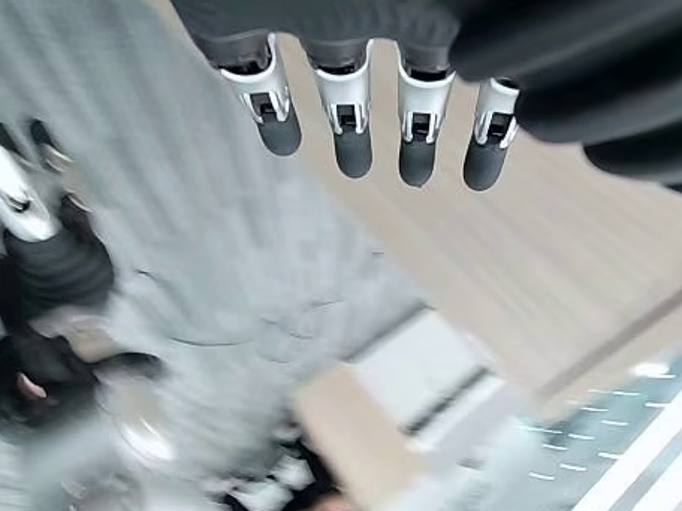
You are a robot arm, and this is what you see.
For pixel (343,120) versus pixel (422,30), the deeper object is pixel (343,120).
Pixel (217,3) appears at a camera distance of 3 inches.
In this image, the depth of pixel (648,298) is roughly 10 inches.
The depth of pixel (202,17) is 3 inches.
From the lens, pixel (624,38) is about 2 inches away.
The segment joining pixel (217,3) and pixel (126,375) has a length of 13 inches.
